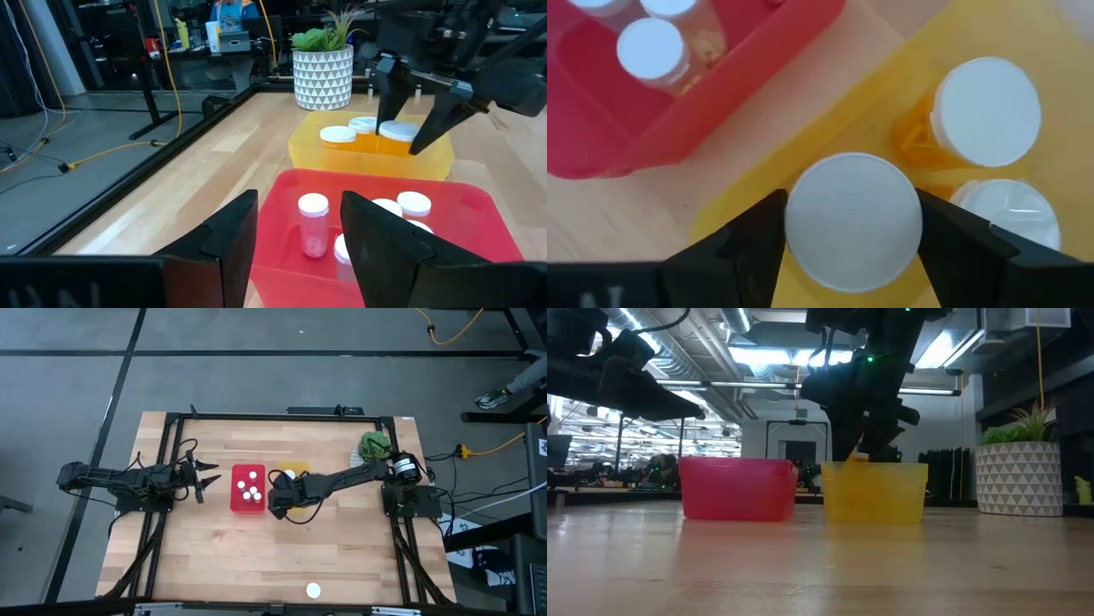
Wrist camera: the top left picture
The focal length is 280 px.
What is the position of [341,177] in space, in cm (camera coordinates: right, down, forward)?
(6.5, 2.0, 27.5)

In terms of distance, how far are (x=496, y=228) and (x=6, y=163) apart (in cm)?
330.7

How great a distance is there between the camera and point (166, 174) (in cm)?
43.8

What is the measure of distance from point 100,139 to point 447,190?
3094 millimetres

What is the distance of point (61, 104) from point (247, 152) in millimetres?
4280

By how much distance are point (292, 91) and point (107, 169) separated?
1.92 m

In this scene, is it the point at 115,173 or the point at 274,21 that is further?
the point at 274,21

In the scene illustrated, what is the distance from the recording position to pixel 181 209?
1.171 feet

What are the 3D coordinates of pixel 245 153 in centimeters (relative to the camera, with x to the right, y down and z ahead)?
(-5.2, -0.6, 47.7)

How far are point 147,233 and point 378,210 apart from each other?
0.31m

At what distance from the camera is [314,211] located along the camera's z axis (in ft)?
0.78

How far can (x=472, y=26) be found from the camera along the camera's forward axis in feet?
0.80

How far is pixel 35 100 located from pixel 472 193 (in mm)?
4709

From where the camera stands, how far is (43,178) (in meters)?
2.09

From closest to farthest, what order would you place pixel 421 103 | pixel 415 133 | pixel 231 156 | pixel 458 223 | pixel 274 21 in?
1. pixel 458 223
2. pixel 415 133
3. pixel 231 156
4. pixel 421 103
5. pixel 274 21

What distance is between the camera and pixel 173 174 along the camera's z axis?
1.430 ft

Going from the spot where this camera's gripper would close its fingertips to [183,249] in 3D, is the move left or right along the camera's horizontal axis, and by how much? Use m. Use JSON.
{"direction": "left", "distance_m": 0.031}

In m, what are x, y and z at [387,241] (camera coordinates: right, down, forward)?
(0.028, 0.021, 0.069)

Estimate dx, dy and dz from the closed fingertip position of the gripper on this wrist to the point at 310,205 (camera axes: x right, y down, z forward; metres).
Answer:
(0.019, 0.024, 0.133)

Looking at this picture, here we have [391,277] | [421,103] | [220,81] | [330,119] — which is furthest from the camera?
[220,81]

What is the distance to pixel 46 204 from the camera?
177.2cm

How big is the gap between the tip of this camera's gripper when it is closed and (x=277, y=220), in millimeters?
170

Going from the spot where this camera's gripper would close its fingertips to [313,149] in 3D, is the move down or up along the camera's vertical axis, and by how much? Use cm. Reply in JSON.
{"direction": "up", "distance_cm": 2.8}

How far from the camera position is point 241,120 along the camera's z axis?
614 millimetres

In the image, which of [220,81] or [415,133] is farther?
[220,81]

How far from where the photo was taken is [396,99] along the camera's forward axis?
323 millimetres

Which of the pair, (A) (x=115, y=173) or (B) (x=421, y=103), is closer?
(B) (x=421, y=103)
